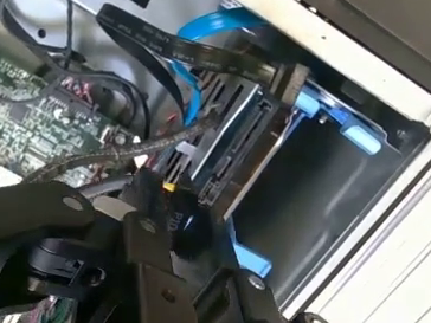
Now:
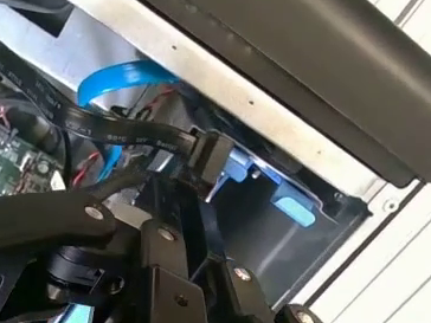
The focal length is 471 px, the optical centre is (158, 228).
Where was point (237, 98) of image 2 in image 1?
[312, 35]
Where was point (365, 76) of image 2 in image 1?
[424, 8]
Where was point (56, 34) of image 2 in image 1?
[144, 6]
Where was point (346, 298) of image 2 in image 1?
[408, 266]
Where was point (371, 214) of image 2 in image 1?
out of view
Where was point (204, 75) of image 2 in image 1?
[283, 14]
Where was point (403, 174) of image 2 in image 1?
out of view
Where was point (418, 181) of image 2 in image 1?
out of view
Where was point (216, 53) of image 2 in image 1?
out of view
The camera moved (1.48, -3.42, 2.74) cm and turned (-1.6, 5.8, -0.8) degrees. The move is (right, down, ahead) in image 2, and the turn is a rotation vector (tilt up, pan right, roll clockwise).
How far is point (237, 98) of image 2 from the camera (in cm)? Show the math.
Same point in image 1: (312, 35)
Lens distortion: small
Without the rotation = (312, 35) rotated by (1.6, -5.8, 0.8) degrees = (265, 27)
Parallax in y = 27 - 98 = -71 px
Pixels from centre = 27 - 228 = -201 px
Depth = (focal length * move down - pixels from centre * move ahead) / parallax = (471 * (-3.42) - (-201) * 2.74) / (-71) = (-1610.82 - (-550.74)) / (-71) = -1060.08 / (-71) = 14.9 cm
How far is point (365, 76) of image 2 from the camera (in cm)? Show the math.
Same point in image 1: (424, 8)
Lens distortion: too large to triangulate
Depth by eye ≈ 14.1 cm
